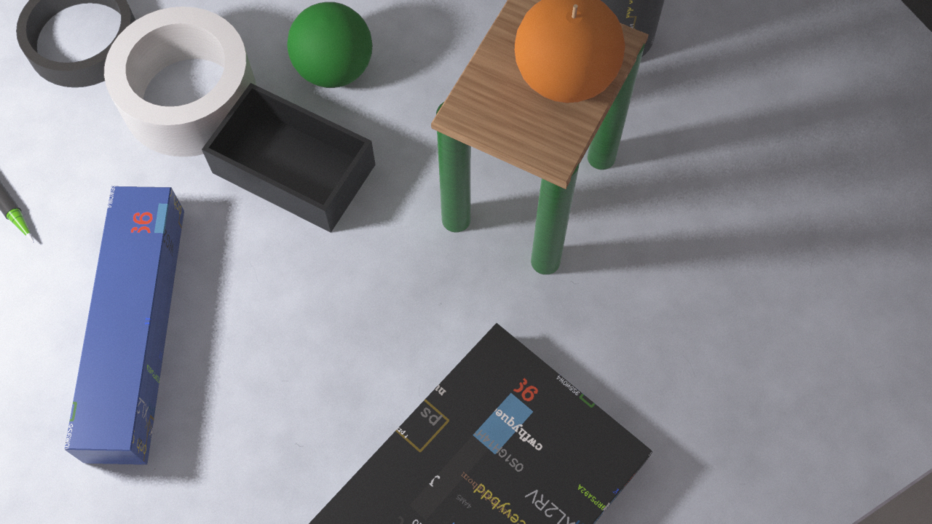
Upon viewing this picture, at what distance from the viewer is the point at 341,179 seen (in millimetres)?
792

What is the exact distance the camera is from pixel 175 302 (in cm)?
79.3

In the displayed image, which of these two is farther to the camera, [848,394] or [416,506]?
[848,394]

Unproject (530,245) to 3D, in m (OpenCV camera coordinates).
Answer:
(0.049, -0.012, 0.810)

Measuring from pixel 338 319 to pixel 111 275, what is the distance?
16.3 centimetres

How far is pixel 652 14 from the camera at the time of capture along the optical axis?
2.690 ft

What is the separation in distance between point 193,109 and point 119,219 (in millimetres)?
100

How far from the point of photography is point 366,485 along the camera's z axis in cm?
71.5

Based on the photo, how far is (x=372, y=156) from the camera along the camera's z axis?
0.823m

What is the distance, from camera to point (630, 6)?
2.629 feet

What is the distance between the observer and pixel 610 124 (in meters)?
0.774

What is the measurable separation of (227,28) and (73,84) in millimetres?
139

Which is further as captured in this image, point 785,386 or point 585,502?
point 785,386

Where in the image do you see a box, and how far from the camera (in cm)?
(126, 327), 74.1 cm

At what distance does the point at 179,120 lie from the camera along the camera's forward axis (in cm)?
80.0

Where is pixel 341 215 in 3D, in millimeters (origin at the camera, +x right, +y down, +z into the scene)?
(-95, -35, 820)

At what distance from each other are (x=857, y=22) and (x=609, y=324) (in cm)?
34.8
